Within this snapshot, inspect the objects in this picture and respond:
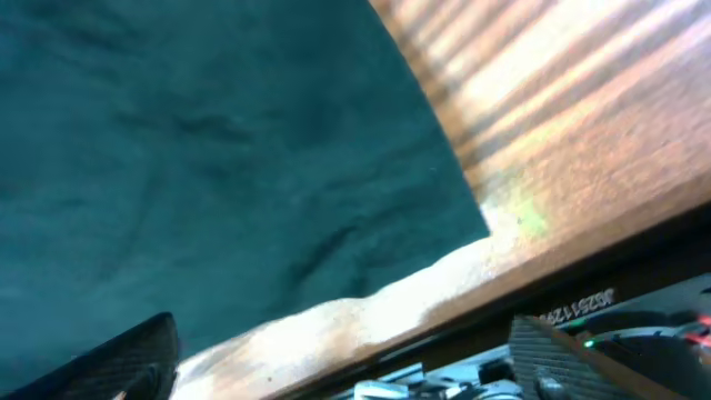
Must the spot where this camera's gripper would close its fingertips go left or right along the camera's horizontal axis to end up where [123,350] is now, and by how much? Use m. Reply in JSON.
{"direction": "left", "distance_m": 0.045}

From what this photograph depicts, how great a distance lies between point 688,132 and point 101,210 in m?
0.229

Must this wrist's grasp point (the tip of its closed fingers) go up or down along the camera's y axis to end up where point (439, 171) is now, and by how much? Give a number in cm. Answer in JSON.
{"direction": "up", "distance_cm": 4.5}

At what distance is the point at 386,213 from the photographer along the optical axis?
0.154 metres

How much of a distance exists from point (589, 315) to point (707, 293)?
0.145 ft

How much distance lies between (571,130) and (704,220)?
82mm

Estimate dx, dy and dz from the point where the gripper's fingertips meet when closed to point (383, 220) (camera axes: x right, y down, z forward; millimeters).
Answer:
(14, -25, 63)

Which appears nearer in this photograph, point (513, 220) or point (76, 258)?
point (513, 220)

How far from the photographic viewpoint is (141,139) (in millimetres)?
129

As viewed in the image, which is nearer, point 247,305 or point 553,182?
point 553,182

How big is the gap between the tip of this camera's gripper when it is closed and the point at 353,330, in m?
0.150

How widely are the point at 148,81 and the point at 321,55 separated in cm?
5.6

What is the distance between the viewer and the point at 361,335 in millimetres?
240

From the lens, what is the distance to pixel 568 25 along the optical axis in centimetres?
9.7

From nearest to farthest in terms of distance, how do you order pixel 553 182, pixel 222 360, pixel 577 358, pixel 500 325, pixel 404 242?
pixel 577 358 < pixel 553 182 < pixel 404 242 < pixel 500 325 < pixel 222 360

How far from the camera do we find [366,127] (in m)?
0.122

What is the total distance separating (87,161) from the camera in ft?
0.447

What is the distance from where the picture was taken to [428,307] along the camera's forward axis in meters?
0.212

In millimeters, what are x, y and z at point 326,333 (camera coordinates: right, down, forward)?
(-17, 90, 240)

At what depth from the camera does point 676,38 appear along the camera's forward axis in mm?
99

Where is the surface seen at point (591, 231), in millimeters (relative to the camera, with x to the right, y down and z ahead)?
(107, 15, 159)

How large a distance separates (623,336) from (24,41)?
0.795ft

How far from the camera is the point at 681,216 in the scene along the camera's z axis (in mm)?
150

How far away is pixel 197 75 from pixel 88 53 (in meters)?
0.031

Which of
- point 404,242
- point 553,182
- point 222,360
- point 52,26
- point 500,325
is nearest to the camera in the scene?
point 52,26

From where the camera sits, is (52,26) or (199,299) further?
(199,299)

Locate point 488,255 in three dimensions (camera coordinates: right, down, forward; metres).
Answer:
(0.066, 0.027, 0.173)
